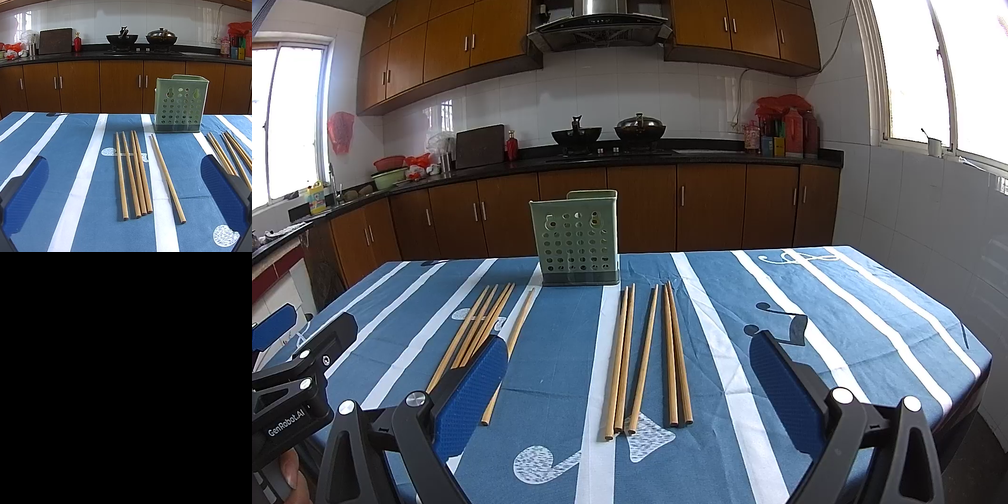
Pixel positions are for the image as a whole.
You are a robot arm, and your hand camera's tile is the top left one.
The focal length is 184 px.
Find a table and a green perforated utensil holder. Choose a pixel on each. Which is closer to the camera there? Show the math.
Table: pixel (13, 151), depth ≈ 36.0 cm
Green perforated utensil holder: pixel (179, 105), depth ≈ 45.0 cm
Depths: 36.0 < 45.0
Closer: table
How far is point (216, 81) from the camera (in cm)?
159.0
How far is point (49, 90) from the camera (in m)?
1.613
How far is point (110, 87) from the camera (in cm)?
160.9
